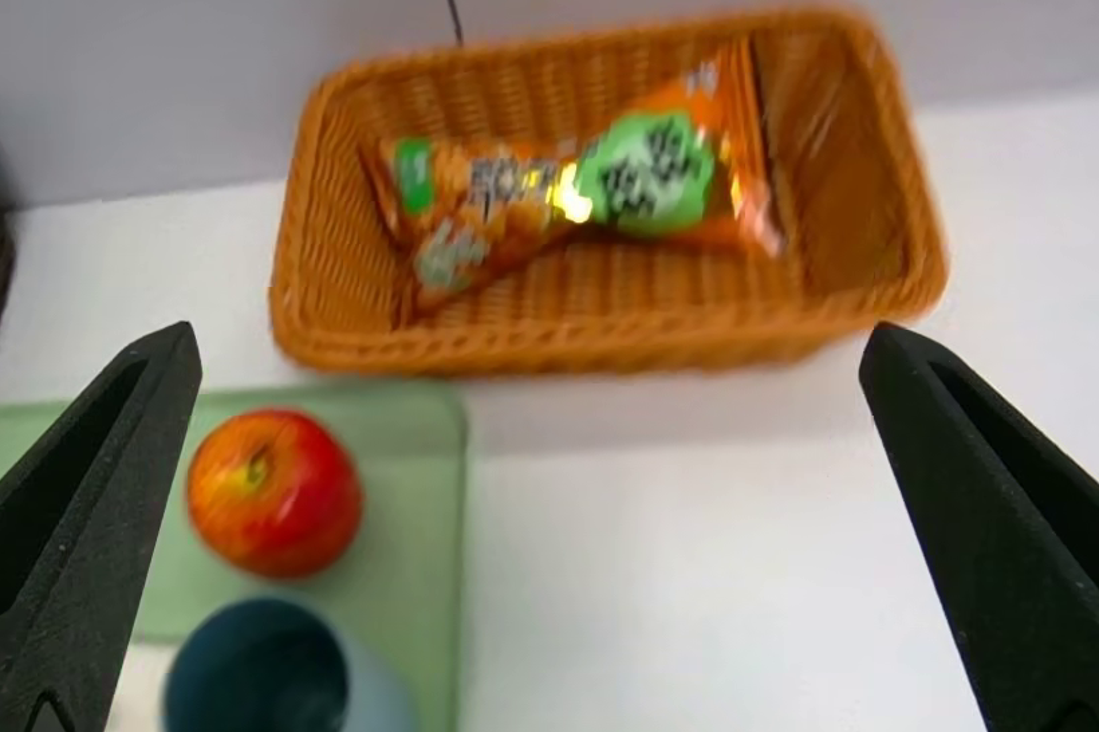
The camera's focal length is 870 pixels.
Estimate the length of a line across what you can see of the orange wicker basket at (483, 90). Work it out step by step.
Physical span ≈ 29.3 cm
Edges: (277, 245), (920, 169)
Span in the image = √((920 - 277)² + (245 - 169)²) = 647 px
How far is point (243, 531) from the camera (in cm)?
37.5
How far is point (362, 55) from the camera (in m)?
0.479
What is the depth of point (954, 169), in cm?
47.4
